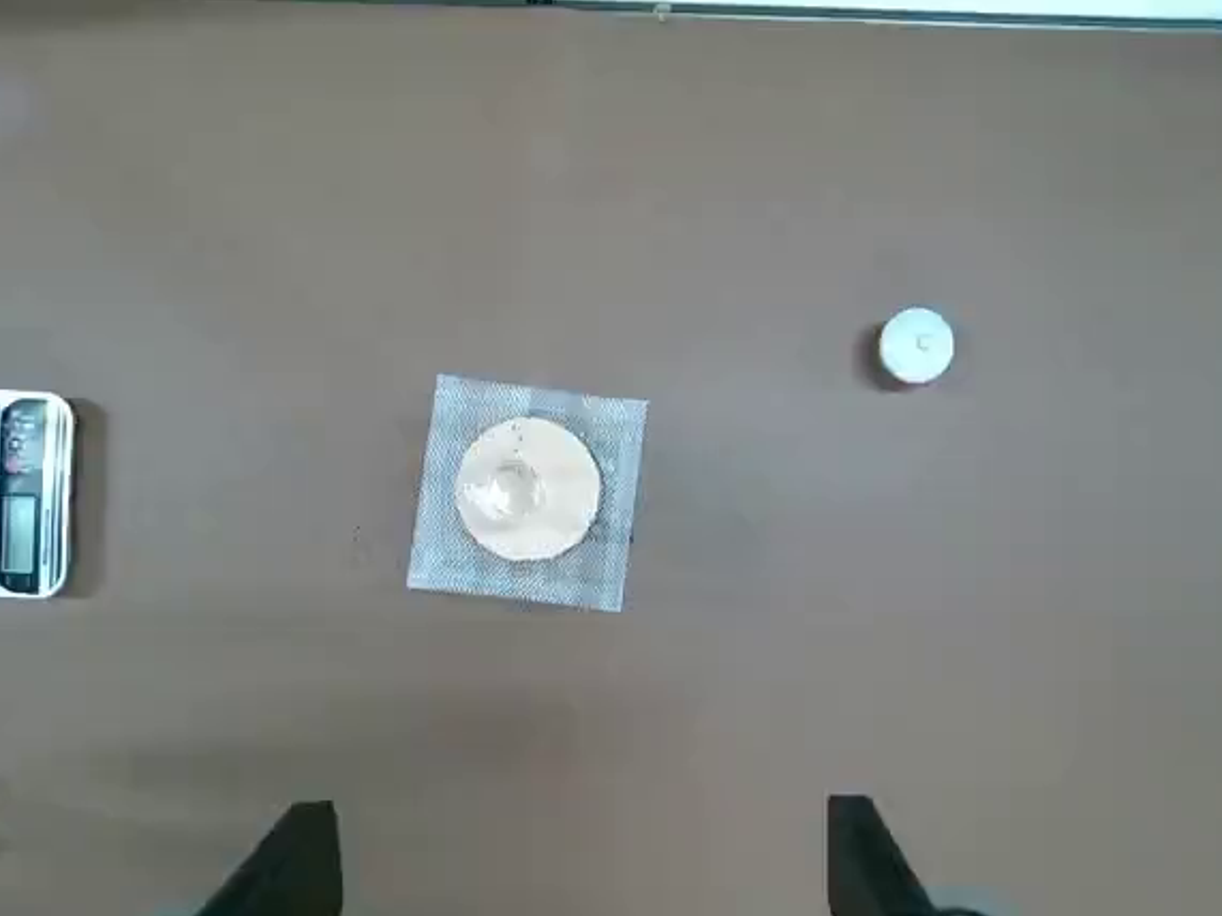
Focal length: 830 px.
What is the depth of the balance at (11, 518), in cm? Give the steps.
Real size ≈ 14.8 cm
Edges: (11, 390), (11, 596)
Size in pixels = 596 − 390 = 206 px
Depth = focal length × real size ÷ size in pixels = 830 × 14.8 ÷ 206 = 59.6 cm
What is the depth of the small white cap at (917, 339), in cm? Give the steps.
Real size ≈ 5.3 cm
Edges: (917, 309), (917, 384)
Size in pixels = 384 − 309 = 75 px
Depth = focal length × real size ÷ size in pixels = 830 × 5.3 ÷ 75 = 58.7 cm
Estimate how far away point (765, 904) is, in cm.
61.5
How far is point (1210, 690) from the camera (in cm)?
61.5
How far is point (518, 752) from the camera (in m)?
0.61
